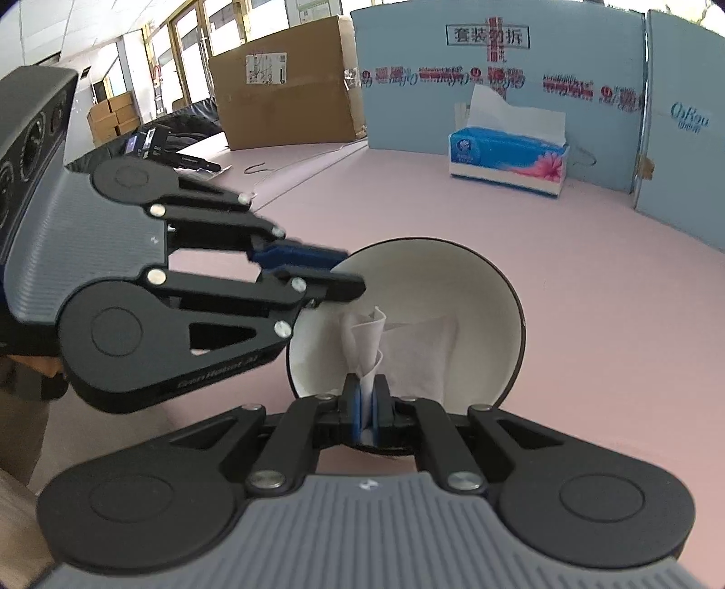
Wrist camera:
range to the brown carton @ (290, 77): 618 millimeters
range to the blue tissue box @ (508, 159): 378 millimeters
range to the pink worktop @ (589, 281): 248 millimeters
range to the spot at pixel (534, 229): 321 millimeters
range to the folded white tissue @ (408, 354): 146 millimeters
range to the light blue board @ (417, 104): 502 millimeters
